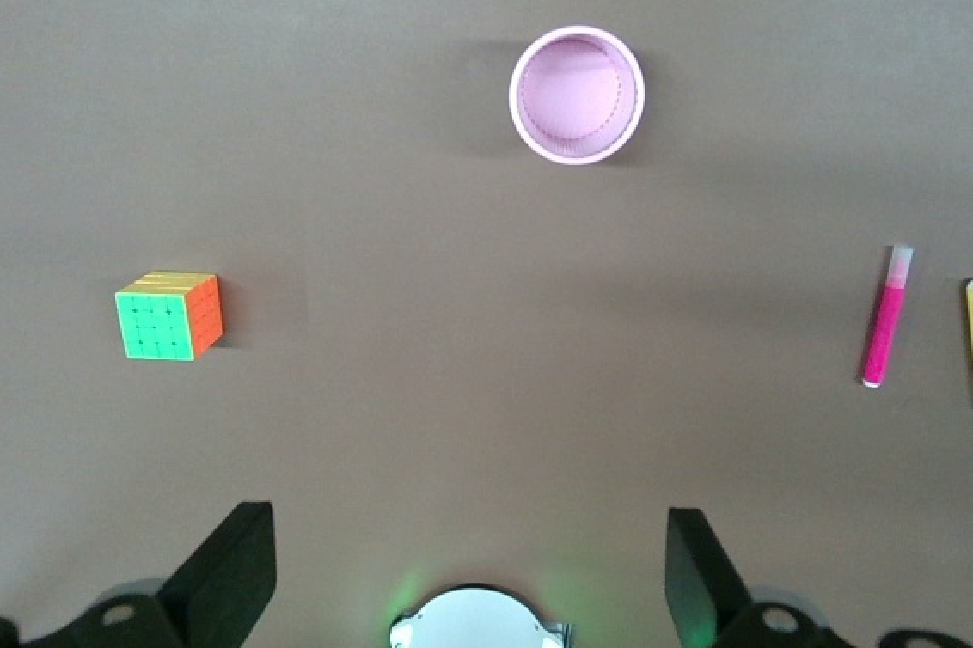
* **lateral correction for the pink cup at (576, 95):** right
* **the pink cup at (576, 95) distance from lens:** 52.5 centimeters
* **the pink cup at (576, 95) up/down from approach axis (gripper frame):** 18.8 centimeters up
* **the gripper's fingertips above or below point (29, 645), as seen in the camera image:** above
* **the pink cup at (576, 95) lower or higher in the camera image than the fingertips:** higher
